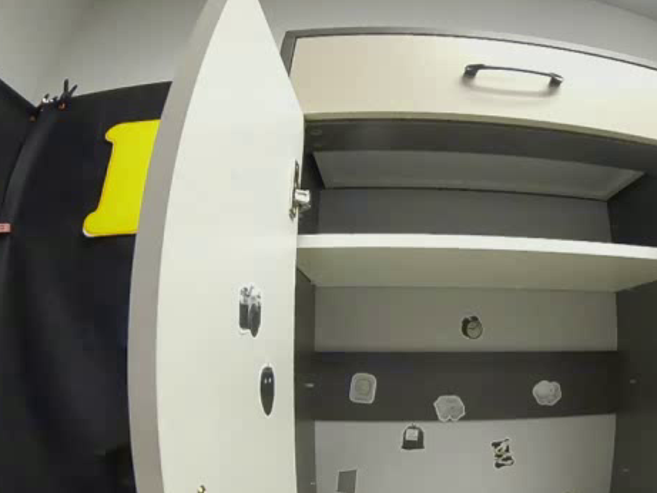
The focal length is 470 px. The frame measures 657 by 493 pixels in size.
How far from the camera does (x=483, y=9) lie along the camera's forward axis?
0.918ft

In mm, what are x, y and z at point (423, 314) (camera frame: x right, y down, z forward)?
(46, 36, 216)

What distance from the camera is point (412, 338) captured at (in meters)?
0.214

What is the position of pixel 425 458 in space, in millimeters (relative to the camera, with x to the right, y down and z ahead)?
(45, 114, 196)

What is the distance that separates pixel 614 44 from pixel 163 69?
1.028 feet

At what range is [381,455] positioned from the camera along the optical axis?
0.652 feet

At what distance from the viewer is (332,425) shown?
0.205 m

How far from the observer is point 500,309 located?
0.213 m

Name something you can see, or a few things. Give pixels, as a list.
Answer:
- cabinet (476, 83)

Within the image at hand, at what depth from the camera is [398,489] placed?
193 mm

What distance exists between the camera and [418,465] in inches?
7.69

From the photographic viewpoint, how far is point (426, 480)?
0.192 metres
